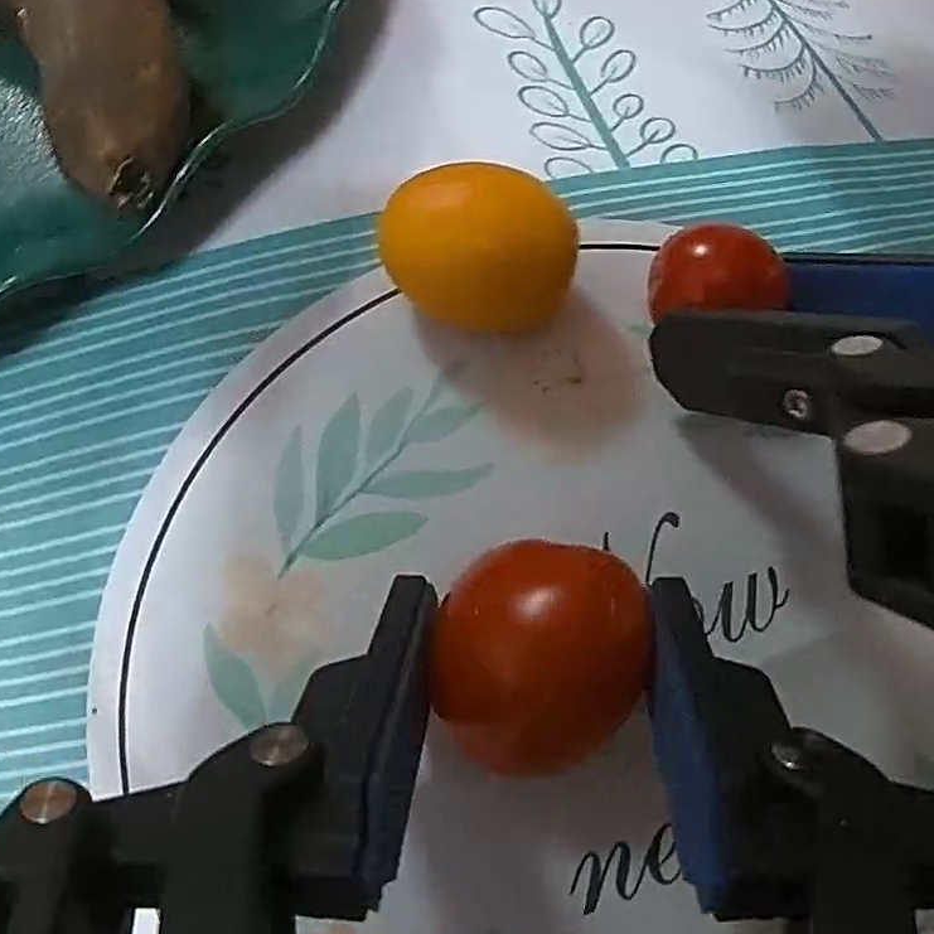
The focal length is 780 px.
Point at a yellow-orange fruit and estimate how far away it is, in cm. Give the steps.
Position in the image: (478, 243)
Endpoints: (377, 221), (574, 271)
Size in the image = √((574 - 377)² + (271 - 221)²) = 203 px
Actual size ≈ 3.6 cm
Depth = focal length · actual size / size in the image = 780 · 3.6 / 203 = 13.8 cm
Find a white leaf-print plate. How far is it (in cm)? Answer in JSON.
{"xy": [280, 511], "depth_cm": 13.1}
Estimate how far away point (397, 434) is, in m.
0.140
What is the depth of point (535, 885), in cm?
11.0
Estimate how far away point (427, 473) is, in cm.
13.8
